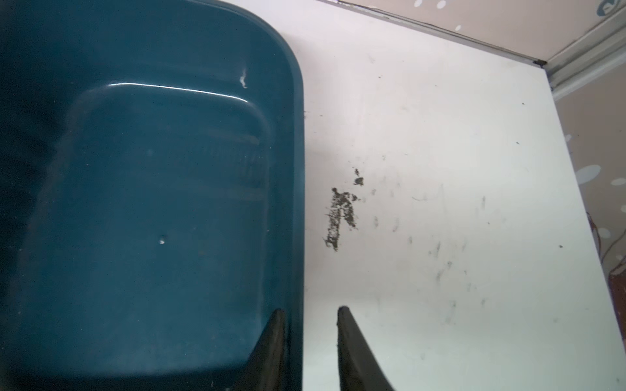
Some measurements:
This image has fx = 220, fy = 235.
**Question:** The surface at x=572, y=305 — depth? Tell me briefly.
**Answer:** 20.4 centimeters from the camera.

**Question:** The surface at x=473, y=60 — depth? Tell me briefly.
**Answer:** 26.7 centimeters from the camera.

**Question:** The surface at x=434, y=160 — depth? Tell me briefly.
**Answer:** 21.4 centimeters from the camera.

**Question:** The surface at x=544, y=132 — depth? Tell me briefly.
**Answer:** 26.0 centimeters from the camera.

